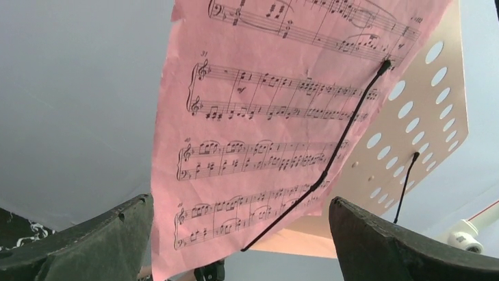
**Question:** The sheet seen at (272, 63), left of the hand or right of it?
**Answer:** Right, judging by the image.

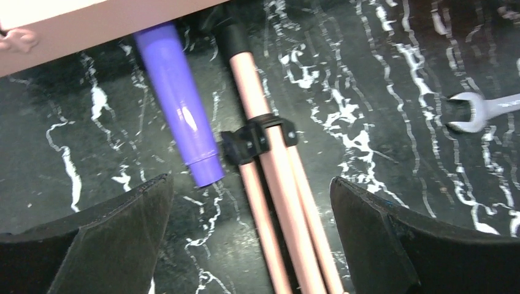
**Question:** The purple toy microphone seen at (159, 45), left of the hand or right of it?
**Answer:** Left, judging by the image.

